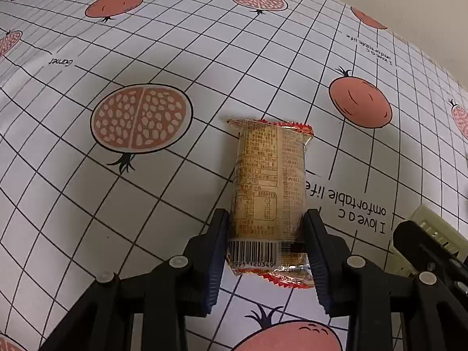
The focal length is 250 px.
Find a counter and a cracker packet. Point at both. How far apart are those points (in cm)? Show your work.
Counter: at (64, 158), depth ≈ 12.1 cm
Cracker packet: at (269, 194), depth ≈ 11.7 cm
Difference in the image plane ≈ 13.2 cm
Depth difference = 12.1 - 11.7 = 0.4 cm
Distance = √(difference in the image plane² + depth difference²) = √(13.2² + 0.4²) = 13.2 cm
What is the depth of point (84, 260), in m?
0.099
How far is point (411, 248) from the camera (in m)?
0.110
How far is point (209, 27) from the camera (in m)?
0.212
